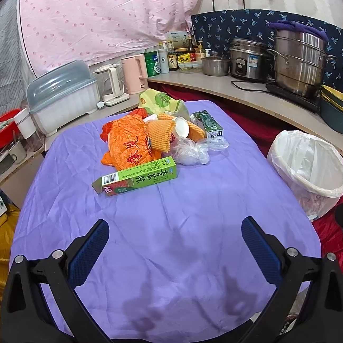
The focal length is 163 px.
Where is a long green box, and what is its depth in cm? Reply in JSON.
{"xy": [136, 180], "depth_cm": 30.2}
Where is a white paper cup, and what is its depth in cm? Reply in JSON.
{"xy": [182, 127], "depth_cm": 36.9}
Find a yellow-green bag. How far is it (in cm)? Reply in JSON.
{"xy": [162, 101], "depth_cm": 46.6}
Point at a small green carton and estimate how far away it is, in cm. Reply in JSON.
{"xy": [207, 124], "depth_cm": 39.6}
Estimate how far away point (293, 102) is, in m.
0.55
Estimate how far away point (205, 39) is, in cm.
101.4
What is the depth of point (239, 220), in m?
0.26
